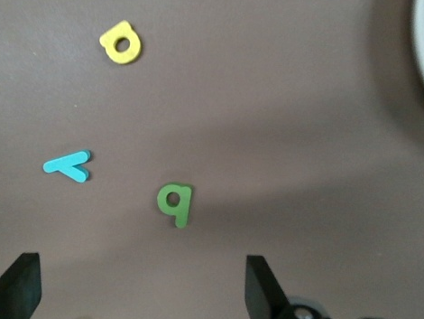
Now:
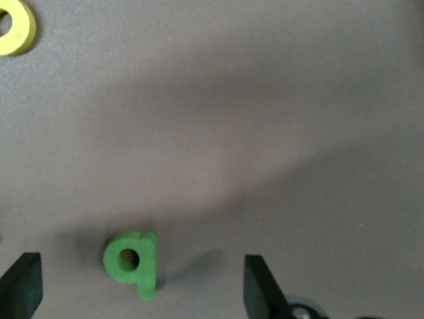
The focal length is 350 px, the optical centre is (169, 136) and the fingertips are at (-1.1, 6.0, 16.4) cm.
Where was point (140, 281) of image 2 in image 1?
[178, 215]
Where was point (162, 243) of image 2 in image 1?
[195, 193]
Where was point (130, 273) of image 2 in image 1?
[172, 208]
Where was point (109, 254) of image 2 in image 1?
[161, 194]
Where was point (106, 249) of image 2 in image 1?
[159, 191]
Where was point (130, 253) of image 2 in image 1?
[174, 195]
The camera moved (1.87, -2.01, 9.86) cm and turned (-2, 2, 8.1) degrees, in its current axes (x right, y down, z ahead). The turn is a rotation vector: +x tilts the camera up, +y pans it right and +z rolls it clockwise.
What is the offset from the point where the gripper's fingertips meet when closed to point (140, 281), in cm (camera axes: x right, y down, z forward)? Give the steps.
In image 1: (178, 215)
Lens distortion: small
With the camera's turn undone = (178, 215) rotated by (2, -2, -8.1) degrees = (176, 201)
Shift in y = 201 - 281 = -80 px
Pixels from centre = 201 - 136 = 65 px
Depth = (focal length × move down - pixels from centre × move ahead) / shift = (350 × (-2.01) - 65 × 9.86) / (-80) = (-703.5 - 640.9) / (-80) = -1344.4 / (-80) = 16.8 cm
Right of the camera = (x - centre x) × depth / focal length = (140 - 169) × 16.8 / 350 = -1.4 cm
Down from the camera = (y - centre y) × depth / focal length = (281 - 136) × 16.8 / 350 = 7.0 cm
From the fingertips = (right, down, depth) - fingertips = (-1.4, 7.0, 16.8) - (-1.1, 6.0, 16.4) = (-0.3, 1.0, 0.4) cm
If I closed now, would that point be between the fingertips? maybe
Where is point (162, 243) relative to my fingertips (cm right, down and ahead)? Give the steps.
In image 1: (195, 193)
Lens distortion: small
With the camera's turn undone = (195, 193) rotated by (2, -2, -8.1) degrees = (190, 177)
Shift in y = 177 - 243 = -66 px
Pixels from centre = 177 - 136 = 41 px
Depth = (focal length × move down - pixels from centre × move ahead) / shift = (350 × (-2.01) - 41 × 9.86) / (-66) = (-703.5 - 404.26) / (-66) = -1107.76 / (-66) = 16.8 cm
Right of the camera = (x - centre x) × depth / focal length = (162 - 169) × 16.8 / 350 = -0.3 cm
Down from the camera = (y - centre y) × depth / focal length = (243 - 136) × 16.8 / 350 = 5.1 cm
From the fingertips = (right, down, depth) - fingertips = (-0.3, 5.1, 16.8) - (-1.1, 6.0, 16.4) = (0.8, -0.9, 0.4) cm
If I closed now, would that point be between the fingertips? maybe
